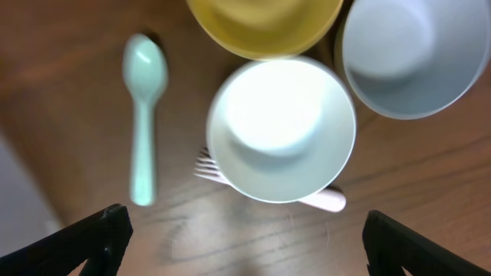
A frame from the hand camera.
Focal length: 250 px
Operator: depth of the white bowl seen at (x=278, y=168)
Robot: 247 millimetres
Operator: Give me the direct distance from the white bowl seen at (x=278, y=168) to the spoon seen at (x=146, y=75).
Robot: 151 millimetres
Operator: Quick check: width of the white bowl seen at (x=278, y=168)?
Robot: 119 millimetres
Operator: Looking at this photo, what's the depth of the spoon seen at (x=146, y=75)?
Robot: 220 millimetres
